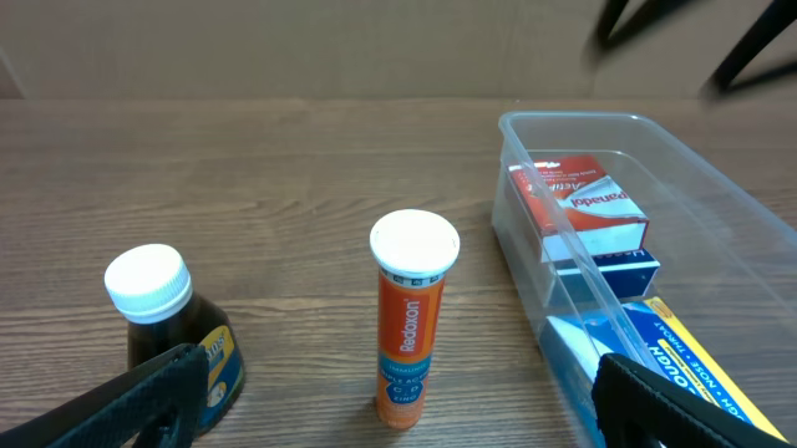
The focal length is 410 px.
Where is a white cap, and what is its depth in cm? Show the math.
Location: (147, 278)
Edge pixels: (132, 249), (166, 318)
Apparent span = sqrt((166 - 132)**2 + (318 - 249)**2) = 77 px
Actual span ~ 3.4 cm
Depth = focal length * actual span / apparent span = 410 * 3.4 / 77 = 18.1 cm
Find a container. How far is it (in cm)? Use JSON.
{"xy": [720, 243], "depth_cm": 27.4}
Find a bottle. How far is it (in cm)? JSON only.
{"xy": [172, 316], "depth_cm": 17.5}
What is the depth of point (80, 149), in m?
0.443
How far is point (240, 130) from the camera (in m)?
0.496
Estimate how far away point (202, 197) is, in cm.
38.8
